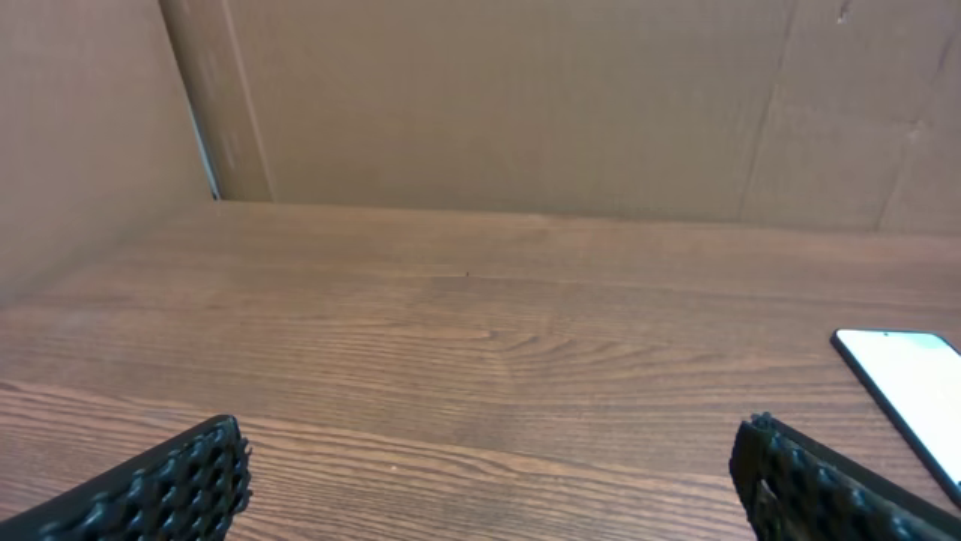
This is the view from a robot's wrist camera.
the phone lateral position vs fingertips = right by 29.7 cm
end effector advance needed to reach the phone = 20.8 cm
